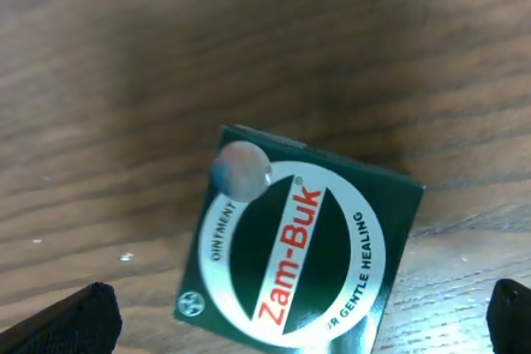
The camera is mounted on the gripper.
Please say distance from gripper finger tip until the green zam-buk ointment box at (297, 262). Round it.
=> approx. 2 centimeters
